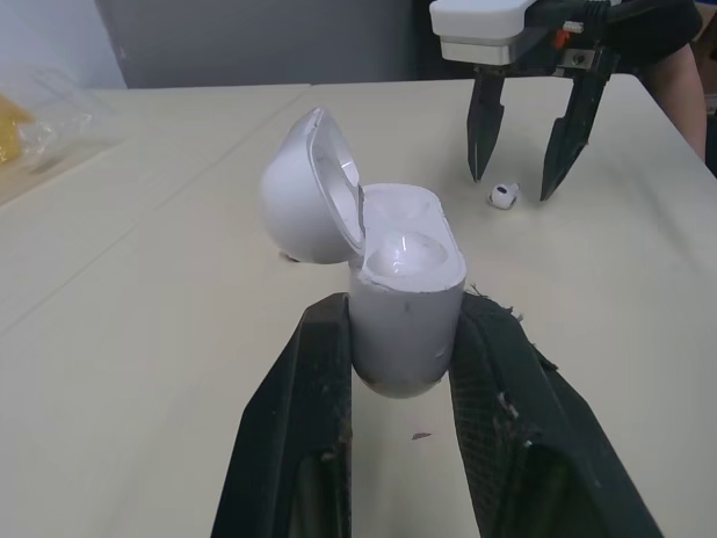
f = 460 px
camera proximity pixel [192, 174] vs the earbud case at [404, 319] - the earbud case at [404, 319]
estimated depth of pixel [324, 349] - 7.3 centimeters
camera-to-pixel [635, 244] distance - 27.1 centimeters
